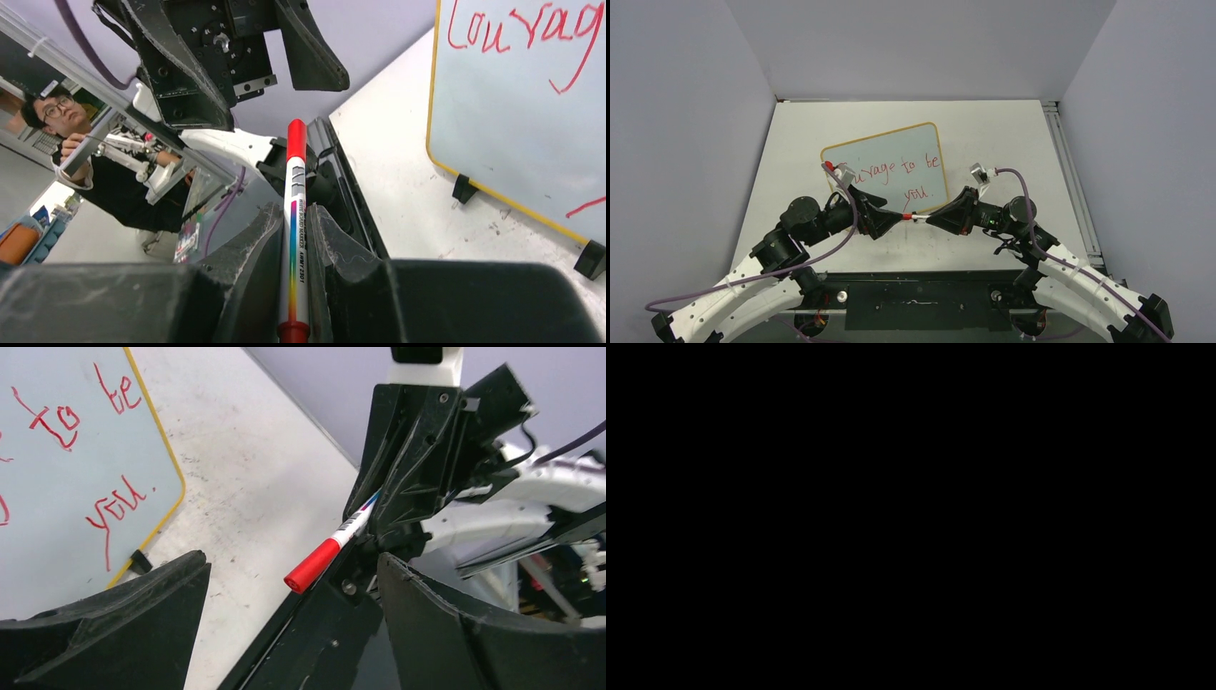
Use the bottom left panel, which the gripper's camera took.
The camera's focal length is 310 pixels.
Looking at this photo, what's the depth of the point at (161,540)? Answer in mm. 412 millimeters
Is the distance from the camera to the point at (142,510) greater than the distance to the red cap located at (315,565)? yep
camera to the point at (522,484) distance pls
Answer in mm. 368 millimeters
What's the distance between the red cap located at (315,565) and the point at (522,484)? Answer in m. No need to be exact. 0.33 meters
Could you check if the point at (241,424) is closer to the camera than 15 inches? nope
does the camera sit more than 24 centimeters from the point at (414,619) nope
